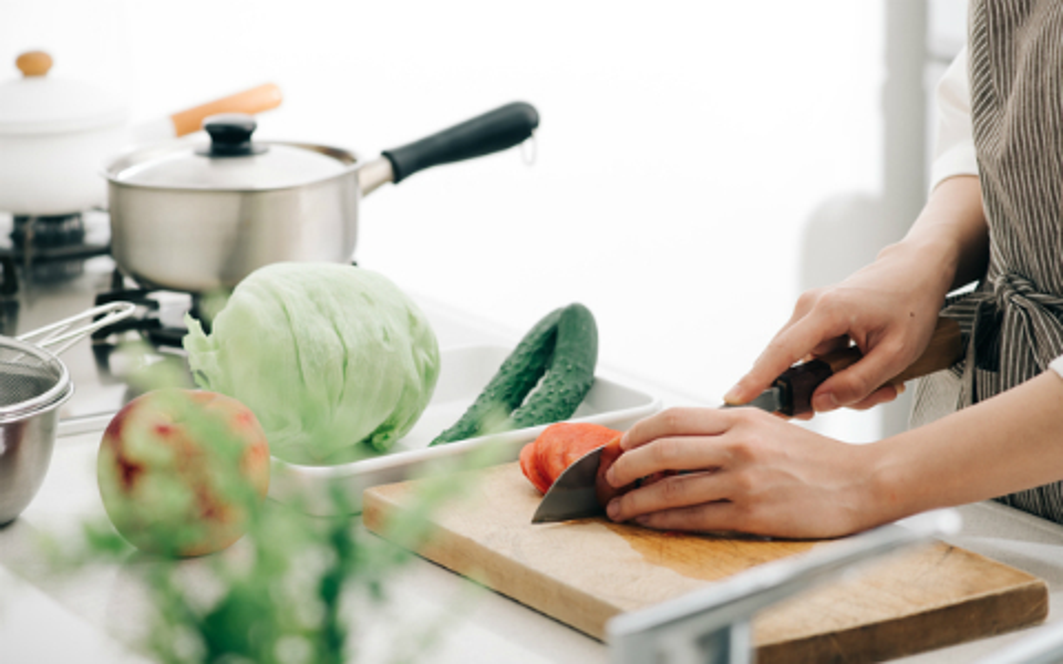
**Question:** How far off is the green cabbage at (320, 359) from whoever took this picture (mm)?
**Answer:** That's 1020 mm.

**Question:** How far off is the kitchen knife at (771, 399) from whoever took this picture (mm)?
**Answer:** That's 1028 mm.

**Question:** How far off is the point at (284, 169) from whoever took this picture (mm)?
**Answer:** That's 1233 mm.

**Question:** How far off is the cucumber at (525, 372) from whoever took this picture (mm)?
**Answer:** That's 1121 mm.

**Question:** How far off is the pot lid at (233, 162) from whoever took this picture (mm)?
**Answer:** That's 1222 mm.

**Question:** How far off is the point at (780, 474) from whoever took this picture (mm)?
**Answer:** That's 926 mm.

